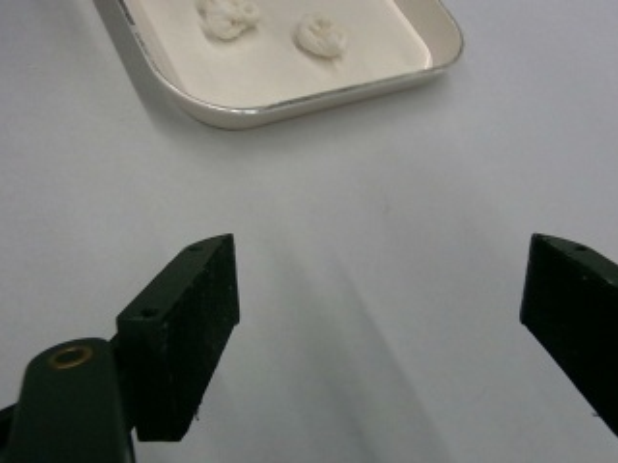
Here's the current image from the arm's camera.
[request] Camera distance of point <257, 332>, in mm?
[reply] Approx. 136 millimeters.
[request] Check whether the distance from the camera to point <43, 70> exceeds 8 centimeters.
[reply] Yes.
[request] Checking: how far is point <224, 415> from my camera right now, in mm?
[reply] Approx. 123 millimeters.
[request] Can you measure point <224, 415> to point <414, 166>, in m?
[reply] Approx. 0.124 meters.
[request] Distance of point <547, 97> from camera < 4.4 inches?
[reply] No.
